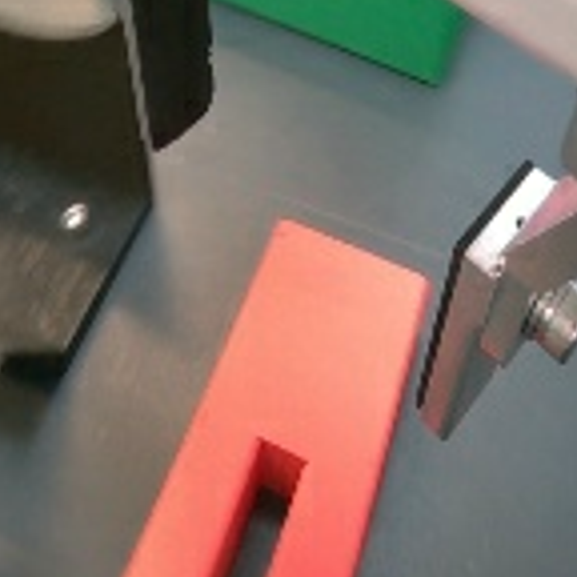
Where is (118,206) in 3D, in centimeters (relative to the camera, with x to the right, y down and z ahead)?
(-7.6, -2.7, 28.1)

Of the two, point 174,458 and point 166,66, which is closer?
point 166,66

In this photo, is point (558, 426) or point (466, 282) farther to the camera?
point (558, 426)

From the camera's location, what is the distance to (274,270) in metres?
0.242

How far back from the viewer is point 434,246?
0.287 meters

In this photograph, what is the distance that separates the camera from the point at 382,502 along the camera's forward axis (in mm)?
221

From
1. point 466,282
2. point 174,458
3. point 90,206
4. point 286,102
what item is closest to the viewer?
point 466,282

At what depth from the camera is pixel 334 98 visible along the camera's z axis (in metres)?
0.339

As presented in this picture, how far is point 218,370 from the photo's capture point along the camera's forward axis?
21.7cm

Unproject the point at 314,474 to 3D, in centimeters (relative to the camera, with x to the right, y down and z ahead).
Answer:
(0.8, 4.5, 19.9)

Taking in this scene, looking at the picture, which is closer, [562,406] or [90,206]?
[562,406]

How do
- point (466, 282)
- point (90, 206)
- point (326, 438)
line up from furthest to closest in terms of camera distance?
point (90, 206) → point (326, 438) → point (466, 282)

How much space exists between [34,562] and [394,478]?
128 mm

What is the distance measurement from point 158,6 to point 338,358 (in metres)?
0.108

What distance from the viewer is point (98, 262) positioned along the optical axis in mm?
263

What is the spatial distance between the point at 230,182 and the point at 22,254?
0.098 m

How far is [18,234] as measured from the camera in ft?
0.880

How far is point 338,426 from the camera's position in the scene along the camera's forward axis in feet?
0.683

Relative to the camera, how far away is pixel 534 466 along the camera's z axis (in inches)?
9.13

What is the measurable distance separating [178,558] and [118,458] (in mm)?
54

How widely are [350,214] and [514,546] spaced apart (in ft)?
0.435

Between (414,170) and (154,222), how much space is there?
5.01 inches

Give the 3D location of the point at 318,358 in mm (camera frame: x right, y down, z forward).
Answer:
(11, 19, 222)
